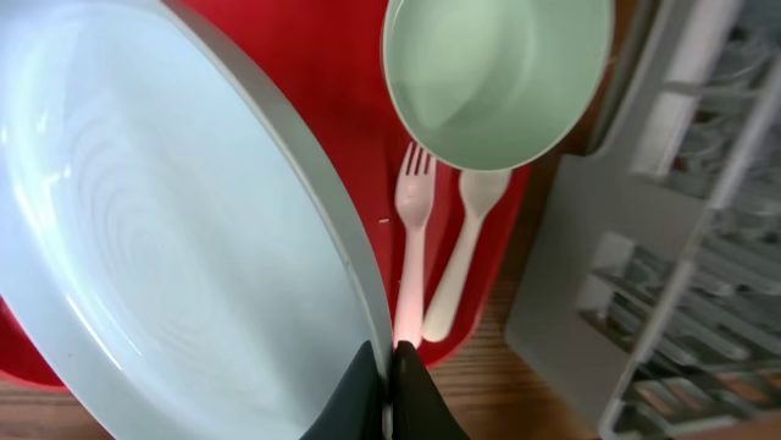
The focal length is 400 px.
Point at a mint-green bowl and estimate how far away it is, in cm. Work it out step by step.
Position in the image: (494, 61)
Opposite edges: (388, 85), (596, 85)
Size in pixels = 596 − 388 = 208 px
Actual size ≈ 11.2 cm
Distance from the camera = focal length × actual size / size in pixels = 400 × 11.2 / 208 = 21.5 cm
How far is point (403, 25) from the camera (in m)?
0.216
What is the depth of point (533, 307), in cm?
30.1
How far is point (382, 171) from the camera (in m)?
0.244
